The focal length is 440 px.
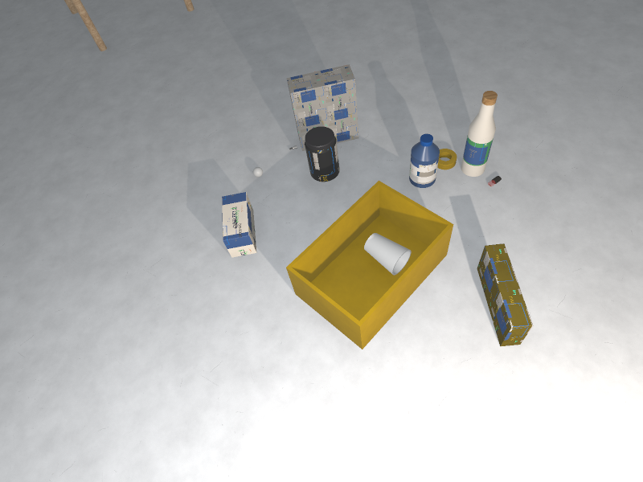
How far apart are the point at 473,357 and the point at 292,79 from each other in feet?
2.597

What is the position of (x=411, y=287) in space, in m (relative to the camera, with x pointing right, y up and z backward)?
(0.190, -0.098, -0.942)

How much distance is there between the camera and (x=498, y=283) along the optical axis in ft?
2.842

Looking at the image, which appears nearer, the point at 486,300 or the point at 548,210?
the point at 486,300

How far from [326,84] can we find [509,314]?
2.255ft

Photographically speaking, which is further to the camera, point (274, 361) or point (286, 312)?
point (286, 312)

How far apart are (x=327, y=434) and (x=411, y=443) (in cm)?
15.5

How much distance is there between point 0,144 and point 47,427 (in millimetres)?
1009

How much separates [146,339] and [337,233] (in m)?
0.489

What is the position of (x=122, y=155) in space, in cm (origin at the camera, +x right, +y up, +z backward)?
(-60.4, 26.0, -134.8)

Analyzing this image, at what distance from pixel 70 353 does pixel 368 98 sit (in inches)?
41.58

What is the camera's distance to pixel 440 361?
0.888 meters

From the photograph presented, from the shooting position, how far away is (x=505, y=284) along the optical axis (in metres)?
0.863

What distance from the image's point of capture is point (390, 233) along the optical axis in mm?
1073

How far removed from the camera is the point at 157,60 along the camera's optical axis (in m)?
1.619

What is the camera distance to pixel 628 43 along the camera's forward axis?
4.496ft

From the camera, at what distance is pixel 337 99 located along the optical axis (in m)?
1.147

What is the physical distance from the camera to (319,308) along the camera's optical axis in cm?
94.1

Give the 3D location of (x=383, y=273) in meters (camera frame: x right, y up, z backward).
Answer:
(0.142, -0.074, -1.013)

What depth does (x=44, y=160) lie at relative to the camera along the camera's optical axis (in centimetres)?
137.7
